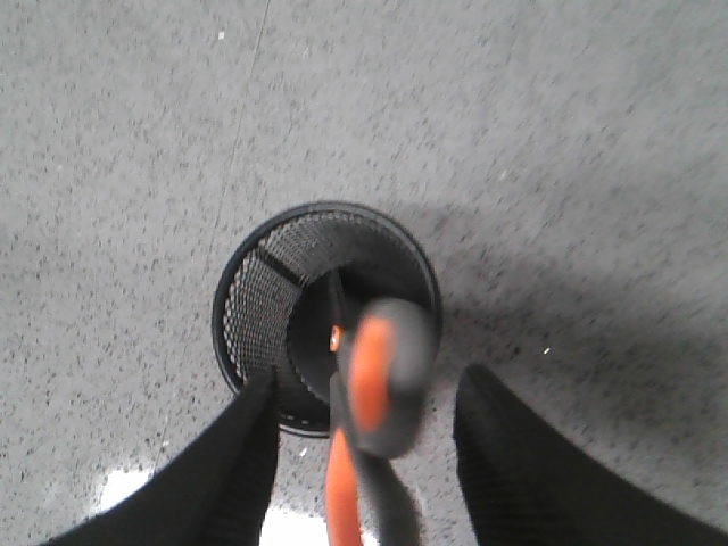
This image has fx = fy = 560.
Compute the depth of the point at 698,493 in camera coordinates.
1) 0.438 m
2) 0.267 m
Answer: 2
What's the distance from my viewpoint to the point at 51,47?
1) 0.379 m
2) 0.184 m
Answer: 1
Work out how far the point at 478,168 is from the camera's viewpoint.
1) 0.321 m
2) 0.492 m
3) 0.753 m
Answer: 1
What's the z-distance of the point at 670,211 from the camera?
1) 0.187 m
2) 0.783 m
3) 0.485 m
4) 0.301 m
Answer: 4
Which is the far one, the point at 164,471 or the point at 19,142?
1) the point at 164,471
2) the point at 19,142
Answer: 2
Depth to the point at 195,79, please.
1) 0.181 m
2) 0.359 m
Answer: 2
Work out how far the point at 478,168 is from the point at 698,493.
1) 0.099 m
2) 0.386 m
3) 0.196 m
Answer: 3
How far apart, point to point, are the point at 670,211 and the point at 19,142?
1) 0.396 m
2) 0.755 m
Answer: 1
